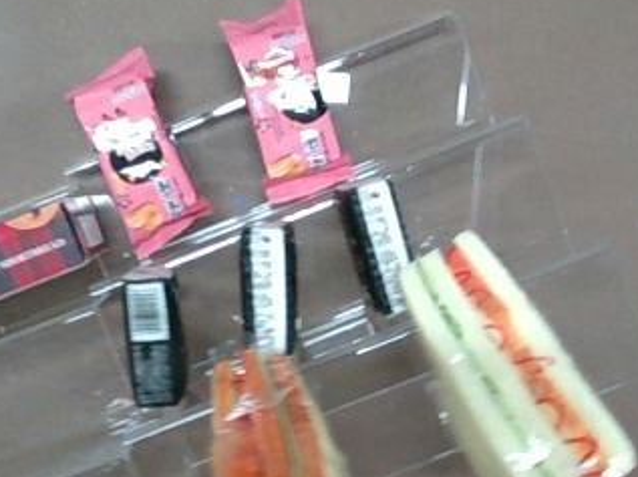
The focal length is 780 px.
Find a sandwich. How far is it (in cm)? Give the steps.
Pixel: (520, 377)
Edge pixels: (448, 425), (562, 345)
Size in the image = √((562 − 448)² + (425 − 345)²) = 139 px
True size ≈ 6.9 cm
Depth = focal length × true size ÷ size in the image = 780 × 6.9 ÷ 139 = 38.7 cm
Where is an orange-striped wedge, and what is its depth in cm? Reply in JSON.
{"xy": [292, 473], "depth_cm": 33.5}
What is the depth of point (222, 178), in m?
0.556
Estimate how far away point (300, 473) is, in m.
0.333
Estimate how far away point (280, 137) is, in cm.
49.1
